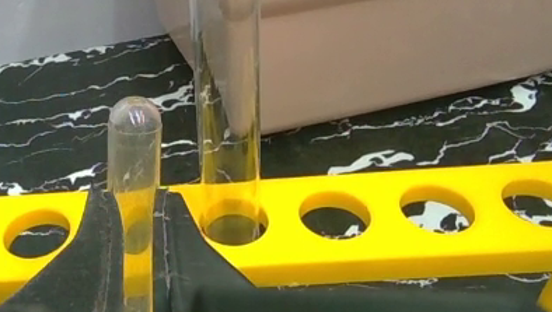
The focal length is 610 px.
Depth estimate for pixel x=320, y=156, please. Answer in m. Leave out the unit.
0.372
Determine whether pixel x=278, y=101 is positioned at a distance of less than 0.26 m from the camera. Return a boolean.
False
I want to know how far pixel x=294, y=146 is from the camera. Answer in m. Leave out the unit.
0.378
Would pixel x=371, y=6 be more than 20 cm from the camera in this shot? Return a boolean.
True
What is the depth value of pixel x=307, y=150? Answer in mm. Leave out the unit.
375
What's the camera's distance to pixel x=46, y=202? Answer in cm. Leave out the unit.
19.6
